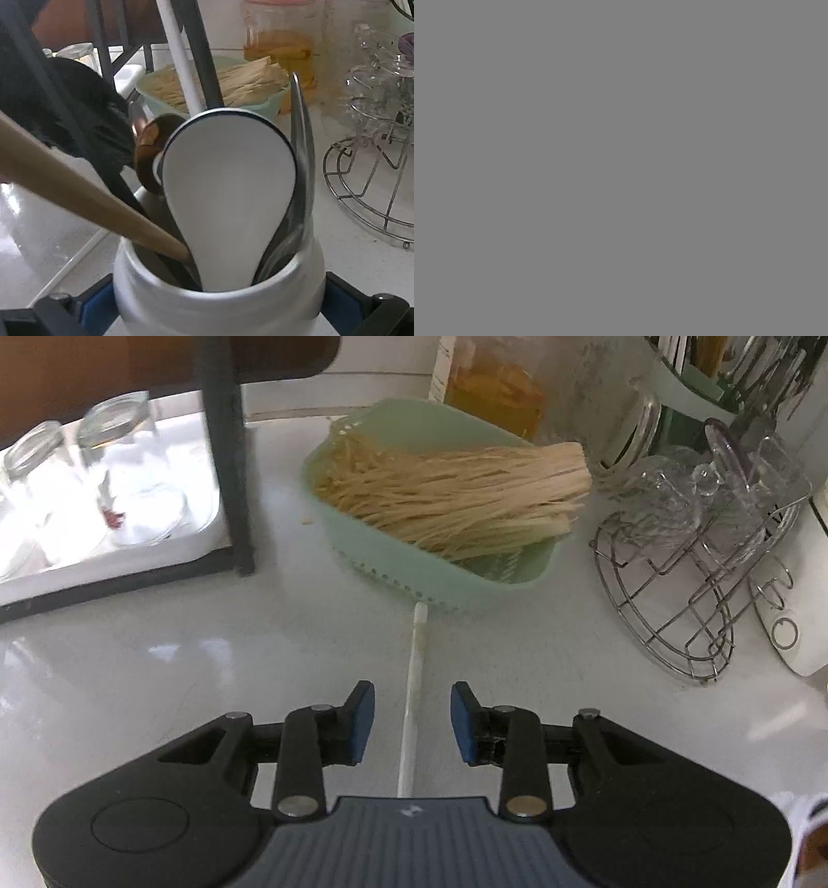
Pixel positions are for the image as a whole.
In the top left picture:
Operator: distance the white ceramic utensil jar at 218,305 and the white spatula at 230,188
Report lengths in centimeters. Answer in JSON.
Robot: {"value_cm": 3.2}
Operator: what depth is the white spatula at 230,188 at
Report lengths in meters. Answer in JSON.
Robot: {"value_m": 0.097}
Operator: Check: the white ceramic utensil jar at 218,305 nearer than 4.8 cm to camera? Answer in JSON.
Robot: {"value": false}
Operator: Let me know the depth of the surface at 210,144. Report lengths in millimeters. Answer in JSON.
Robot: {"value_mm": 96}
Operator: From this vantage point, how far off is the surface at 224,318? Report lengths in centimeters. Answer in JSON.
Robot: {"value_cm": 8.5}
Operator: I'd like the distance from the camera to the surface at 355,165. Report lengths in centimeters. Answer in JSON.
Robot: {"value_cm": 34.2}
